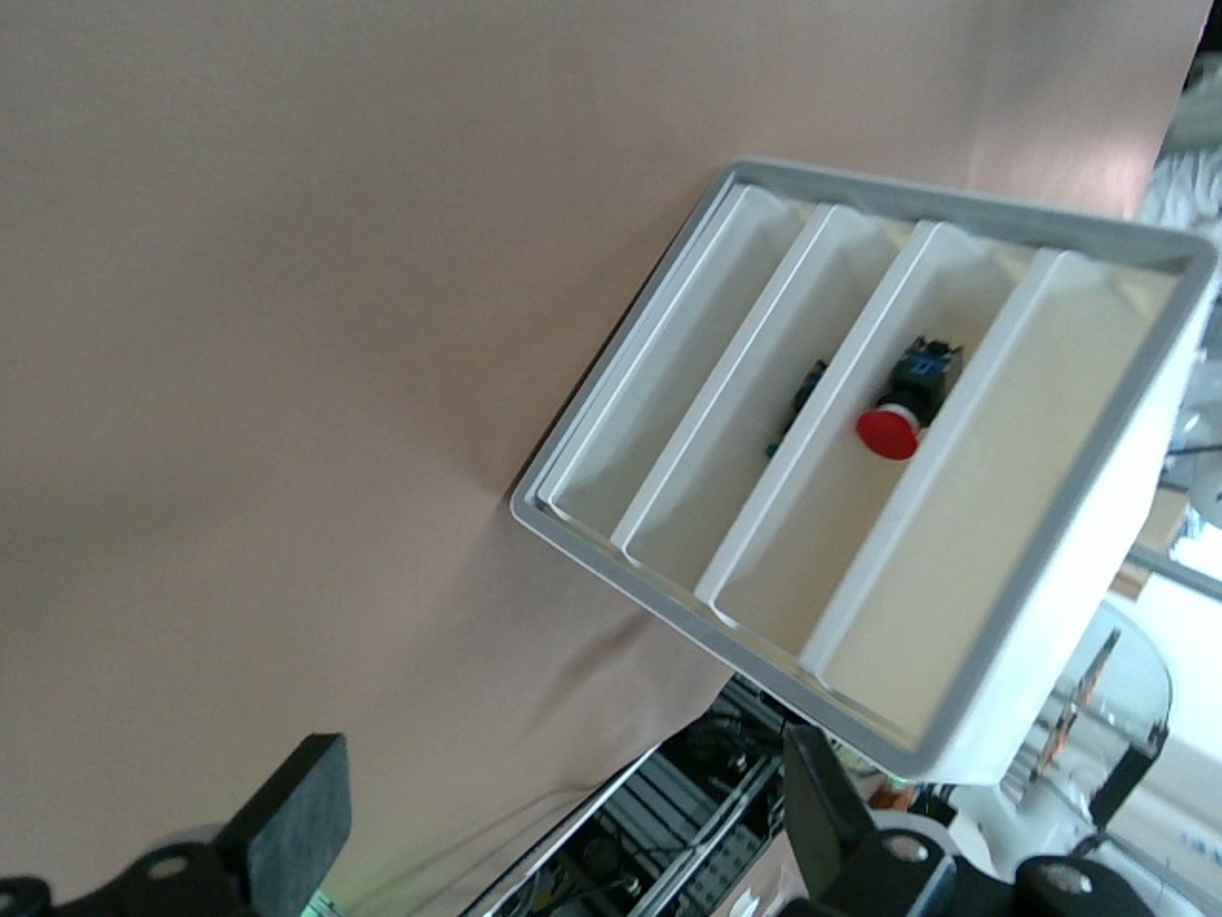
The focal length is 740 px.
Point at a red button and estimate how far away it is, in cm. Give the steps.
Location: (888, 430)
Opposite edges: (887, 405), (887, 459)
Size in pixels = 459 - 405 = 54 px
True size ≈ 3.3 cm
Depth = focal length × true size / size in pixels = 740 × 3.3 / 54 = 45.2 cm
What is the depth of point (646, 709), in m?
0.760
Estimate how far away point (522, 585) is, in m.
0.536
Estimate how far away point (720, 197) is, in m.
0.490
